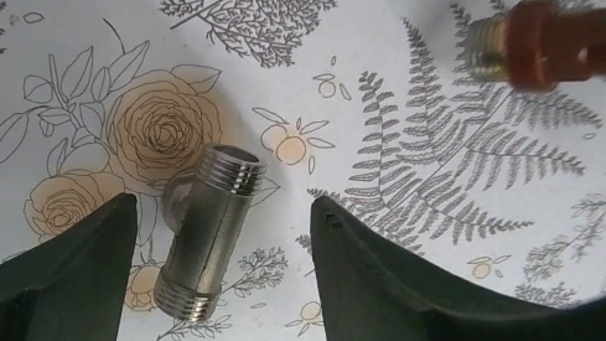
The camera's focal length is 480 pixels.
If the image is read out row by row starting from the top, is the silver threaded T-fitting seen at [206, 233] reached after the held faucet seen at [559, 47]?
Yes
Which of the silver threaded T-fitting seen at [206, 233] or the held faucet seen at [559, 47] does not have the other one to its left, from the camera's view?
The silver threaded T-fitting
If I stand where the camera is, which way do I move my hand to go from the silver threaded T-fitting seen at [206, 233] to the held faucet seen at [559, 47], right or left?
Right
